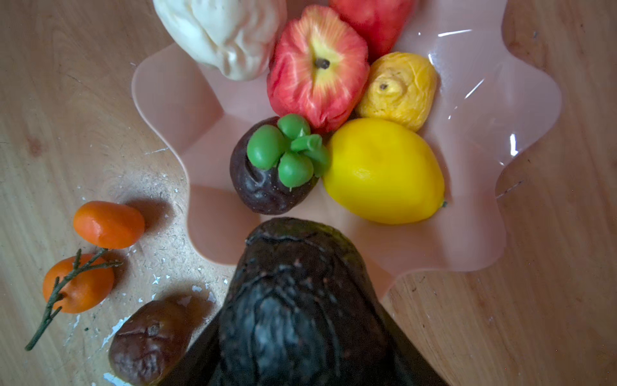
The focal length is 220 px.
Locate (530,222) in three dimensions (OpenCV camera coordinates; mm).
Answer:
(217, 30, 204)

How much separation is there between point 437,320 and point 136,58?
0.36 m

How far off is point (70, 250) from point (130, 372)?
4.86 inches

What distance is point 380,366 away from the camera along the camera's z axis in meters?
0.06

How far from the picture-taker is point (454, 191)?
15.7cm

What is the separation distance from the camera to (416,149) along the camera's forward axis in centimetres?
13.1

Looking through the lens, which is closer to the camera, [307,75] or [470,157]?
[307,75]

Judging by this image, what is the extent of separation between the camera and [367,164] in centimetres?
13.0

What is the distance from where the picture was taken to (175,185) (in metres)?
0.20

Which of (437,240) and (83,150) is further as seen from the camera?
(83,150)

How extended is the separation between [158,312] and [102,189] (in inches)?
4.63

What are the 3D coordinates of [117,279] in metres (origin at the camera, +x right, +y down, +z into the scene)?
(-0.172, 0.079, 0.200)

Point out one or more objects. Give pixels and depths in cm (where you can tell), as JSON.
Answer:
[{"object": "avocado", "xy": [300, 301]}, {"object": "red apple", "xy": [317, 66], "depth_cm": 12.7}, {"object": "wrinkled yellow fruit", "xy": [399, 88], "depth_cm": 13.7}, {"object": "dark round fruit", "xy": [273, 170], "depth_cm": 12.5}, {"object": "smooth yellow lemon", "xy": [384, 170], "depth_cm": 12.8}]

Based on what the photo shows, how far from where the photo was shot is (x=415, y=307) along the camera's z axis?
0.20 meters

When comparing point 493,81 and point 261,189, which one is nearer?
point 261,189

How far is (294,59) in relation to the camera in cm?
12.6

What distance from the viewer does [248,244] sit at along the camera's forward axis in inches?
3.13

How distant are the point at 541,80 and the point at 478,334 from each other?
20.6 cm
